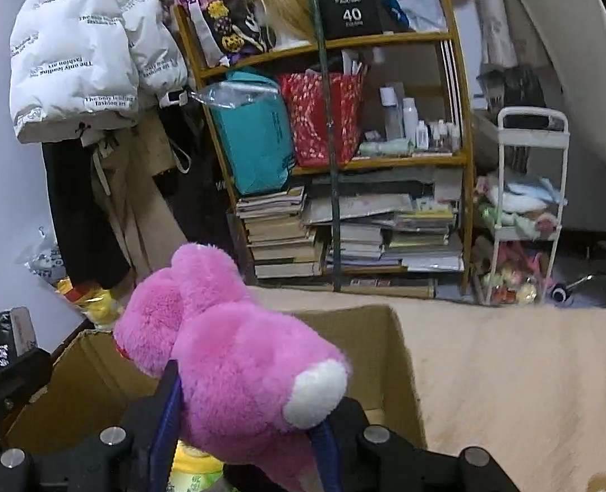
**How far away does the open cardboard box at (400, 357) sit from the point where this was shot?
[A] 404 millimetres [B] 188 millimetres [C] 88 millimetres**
B

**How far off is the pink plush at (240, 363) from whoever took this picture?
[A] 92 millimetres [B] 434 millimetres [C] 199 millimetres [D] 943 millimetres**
A

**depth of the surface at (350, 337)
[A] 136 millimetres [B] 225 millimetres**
B

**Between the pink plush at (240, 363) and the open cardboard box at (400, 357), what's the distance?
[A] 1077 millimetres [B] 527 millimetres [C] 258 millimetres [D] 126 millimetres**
D

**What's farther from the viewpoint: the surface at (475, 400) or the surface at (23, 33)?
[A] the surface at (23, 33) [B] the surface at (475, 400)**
A

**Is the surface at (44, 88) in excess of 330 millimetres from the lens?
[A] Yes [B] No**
A

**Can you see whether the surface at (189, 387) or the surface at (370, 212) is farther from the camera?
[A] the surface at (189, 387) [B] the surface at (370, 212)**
B

